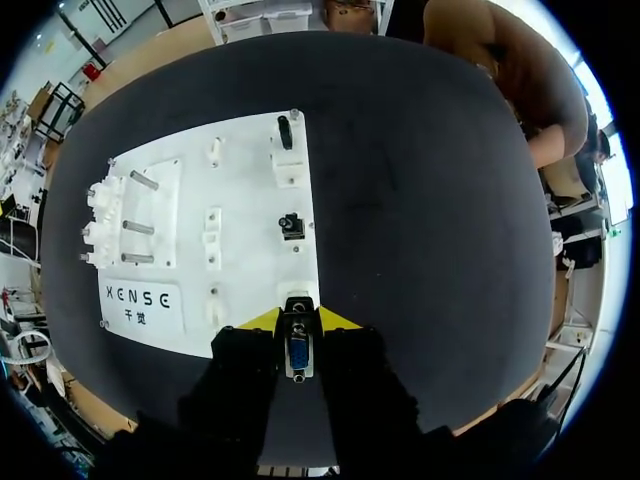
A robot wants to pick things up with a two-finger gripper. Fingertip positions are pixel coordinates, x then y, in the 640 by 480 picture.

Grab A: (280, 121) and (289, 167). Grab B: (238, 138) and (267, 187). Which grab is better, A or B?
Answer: A

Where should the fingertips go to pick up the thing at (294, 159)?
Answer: [[264, 151], [311, 139]]

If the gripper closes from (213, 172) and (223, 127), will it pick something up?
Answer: Yes

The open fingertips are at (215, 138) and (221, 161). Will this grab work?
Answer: No

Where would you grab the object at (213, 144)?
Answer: [[205, 147], [231, 151]]

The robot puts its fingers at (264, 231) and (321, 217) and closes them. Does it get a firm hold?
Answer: Yes

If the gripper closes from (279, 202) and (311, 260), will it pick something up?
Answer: Yes

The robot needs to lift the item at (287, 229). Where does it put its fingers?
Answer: [[270, 238], [317, 220]]

